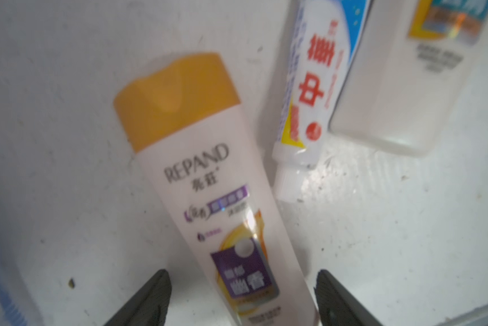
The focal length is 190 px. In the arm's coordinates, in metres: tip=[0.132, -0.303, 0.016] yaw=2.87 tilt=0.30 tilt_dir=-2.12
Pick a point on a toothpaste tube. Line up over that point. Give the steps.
Toothpaste tube: pixel (313, 88)
Where the gripper would land: (234, 276)
Error right in the picture ≈ 0.028 m
Error up in the picture ≈ 0.081 m
Picture right, in the arm's axes = (cos(yaw), sin(yaw)) = (cos(2.87), sin(2.87)) = (-0.963, 0.268)
Picture up, in the arm's axes = (-sin(yaw), cos(yaw)) = (-0.268, -0.963)
Move = error right × picture right + error up × picture up = 0.028 × (-0.963, 0.268) + 0.081 × (-0.268, -0.963) = (-0.049, -0.070) m
Goal = tip + move = (0.132, -0.303) + (-0.049, -0.070) = (0.083, -0.373) m
Distance to move = √((-0.049)² + (-0.070)²) = 0.085 m
Lined up to begin with (within 0.02 m)? 0.085 ≥ 0.02, so no
